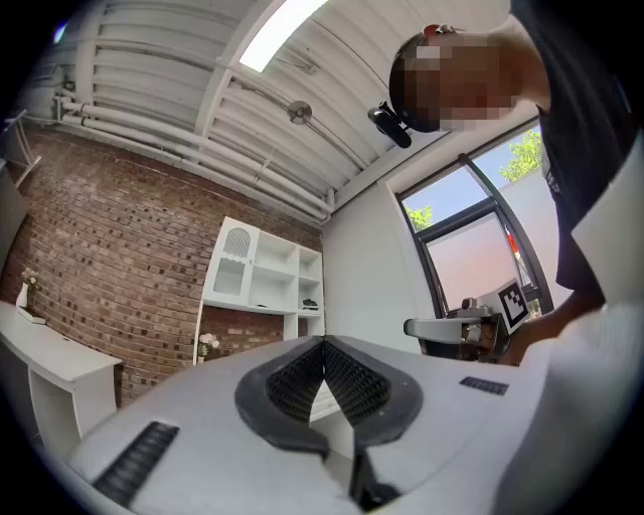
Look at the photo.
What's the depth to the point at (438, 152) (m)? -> 1.237 m
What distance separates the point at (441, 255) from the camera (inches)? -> 51.6 in
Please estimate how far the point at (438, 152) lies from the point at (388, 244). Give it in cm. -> 123.5 cm
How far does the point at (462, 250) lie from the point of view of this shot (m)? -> 1.170 m
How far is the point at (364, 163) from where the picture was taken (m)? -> 1.753 m
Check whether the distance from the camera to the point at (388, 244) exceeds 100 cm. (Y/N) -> Y
